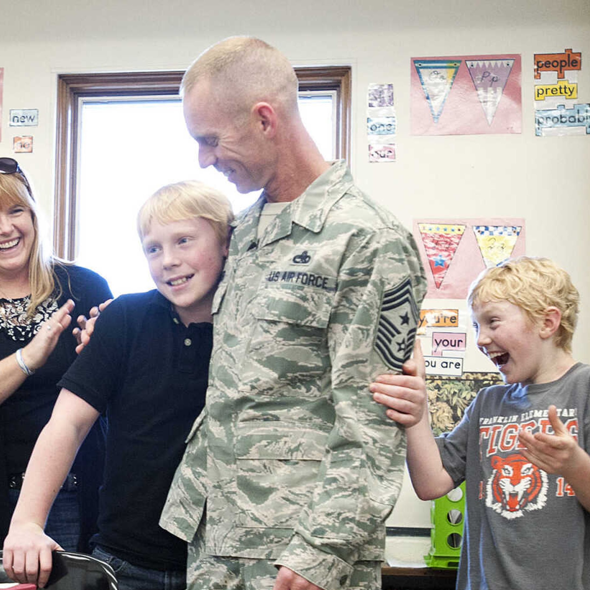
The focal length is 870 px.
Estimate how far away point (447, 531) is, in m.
2.691
